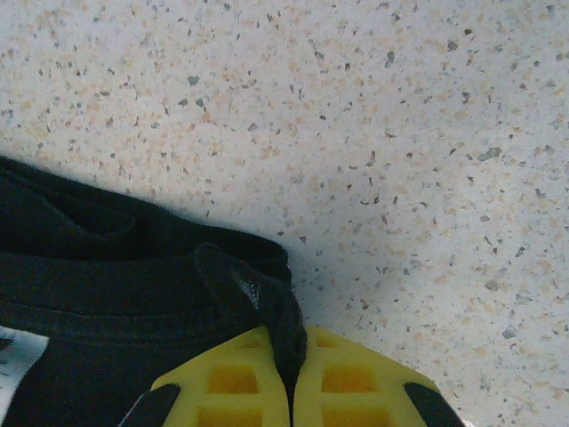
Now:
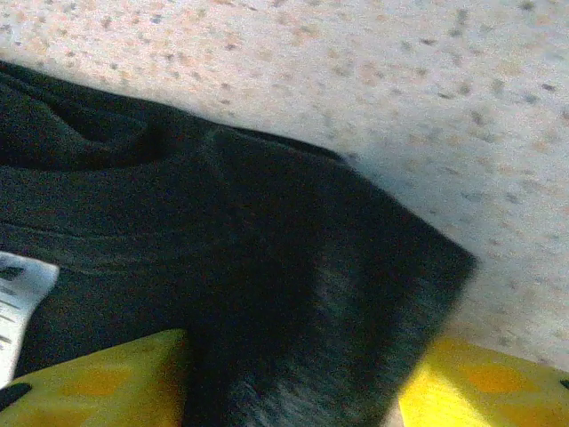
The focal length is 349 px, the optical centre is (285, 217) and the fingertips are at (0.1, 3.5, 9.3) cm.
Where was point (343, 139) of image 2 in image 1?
[296, 226]
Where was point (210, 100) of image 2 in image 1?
[195, 190]
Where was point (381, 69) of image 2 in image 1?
[323, 181]
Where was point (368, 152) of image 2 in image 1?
[313, 236]
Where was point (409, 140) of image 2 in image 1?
[340, 229]
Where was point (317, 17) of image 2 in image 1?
[280, 142]
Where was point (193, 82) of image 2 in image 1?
[181, 174]
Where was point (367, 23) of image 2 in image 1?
[314, 151]
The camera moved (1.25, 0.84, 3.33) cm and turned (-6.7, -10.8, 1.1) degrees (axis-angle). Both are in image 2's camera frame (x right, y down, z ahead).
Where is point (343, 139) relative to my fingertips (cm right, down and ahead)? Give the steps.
In image 1: (296, 226)
Lens distortion: small
With the camera's turn undone = (296, 226) rotated by (6.7, 10.8, -1.1) degrees = (363, 184)
Disparity in y = 184 - 139 = 45 px
Pixels from centre = 184 - 217 = -33 px
Depth = (focal length * move down - pixels from centre * move ahead) / disparity = (349 * 0.84 - (-33) * 3.33) / 45 = (293.16 - (-109.89)) / 45 = 403.05 / 45 = 9.0 cm
Right of the camera = (x - centre x) * depth / focal length = (343 - 285) * 9.0 / 349 = 1.5 cm
Down from the camera = (y - centre y) * depth / focal length = (139 - 217) * 9.0 / 349 = -2.0 cm
From the fingertips = (right, down, depth) - fingertips = (1.5, -2.0, 9.0) - (0.1, 3.5, 9.3) = (1.4, -5.5, -0.3) cm
Between the fingers? no
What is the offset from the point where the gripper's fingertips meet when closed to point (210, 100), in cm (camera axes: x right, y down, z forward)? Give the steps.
In image 1: (195, 190)
Lens distortion: small
With the camera's turn undone = (195, 190) rotated by (6.7, 10.8, -1.1) degrees = (261, 151)
Disparity in x = 261 - 210 = 51 px
Pixels from centre = 261 - 285 = -24 px
Depth = (focal length * move right - pixels from centre * move ahead) / disparity = (349 * 1.25 - (-24) * 3.33) / 51 = (436.25 - (-79.92)) / 51 = 516.17 / 51 = 10.1 cm
Right of the camera = (x - centre x) * depth / focal length = (210 - 285) * 10.1 / 349 = -2.2 cm
Down from the camera = (y - centre y) * depth / focal length = (100 - 217) * 10.1 / 349 = -3.4 cm
From the fingertips = (right, down, depth) - fingertips = (-2.2, -3.4, 10.1) - (0.1, 3.5, 9.3) = (-2.3, -6.9, 0.8) cm
Between the fingers? no
